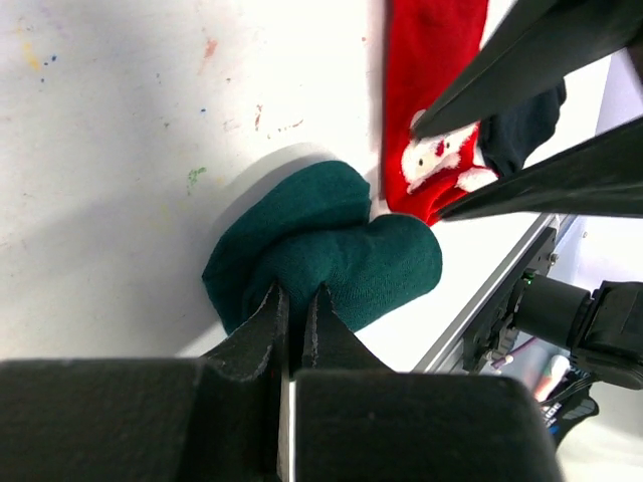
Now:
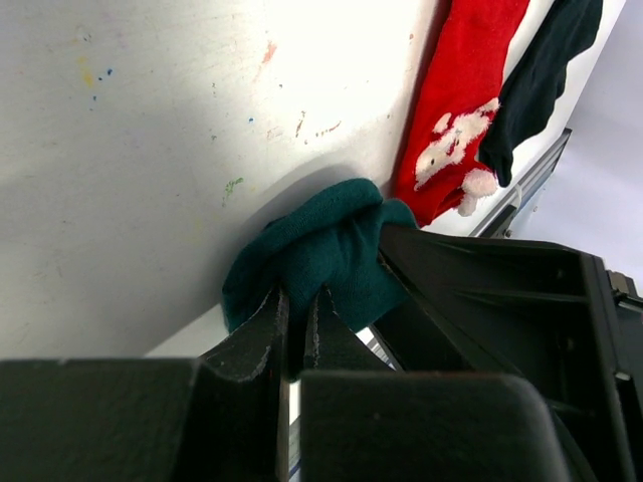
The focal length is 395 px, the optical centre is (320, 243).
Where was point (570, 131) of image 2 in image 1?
hidden
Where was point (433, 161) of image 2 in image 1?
[421, 161]
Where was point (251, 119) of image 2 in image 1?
[203, 110]
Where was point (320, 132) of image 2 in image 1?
[283, 127]
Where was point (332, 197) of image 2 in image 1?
[302, 187]
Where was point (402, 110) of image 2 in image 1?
[374, 112]
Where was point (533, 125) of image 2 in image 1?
[540, 131]
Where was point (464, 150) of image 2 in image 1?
[458, 153]
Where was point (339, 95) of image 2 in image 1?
[295, 92]
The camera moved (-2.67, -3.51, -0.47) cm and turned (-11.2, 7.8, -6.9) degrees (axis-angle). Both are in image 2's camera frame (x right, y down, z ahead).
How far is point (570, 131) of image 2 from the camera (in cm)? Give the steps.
In image 1: hidden, so can't triangulate
Estimated depth ≈ 56.9 cm
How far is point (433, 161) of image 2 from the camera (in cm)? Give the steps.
In image 1: (421, 161)
Lens distortion: small
With the camera's turn undone = (421, 161) rotated by (11.2, -7.8, 6.9) degrees = (384, 90)
Shift in y = 90 − 161 = -71 px
Pixels from centre = 90 − 243 = -153 px
Depth = (focal length × move down − pixels from centre × move ahead) / shift = (395 × (-3.51) − (-153) × (-0.47)) / (-71) = (-1386.45 − 71.91) / (-71) = -1458.36 / (-71) = 20.5 cm
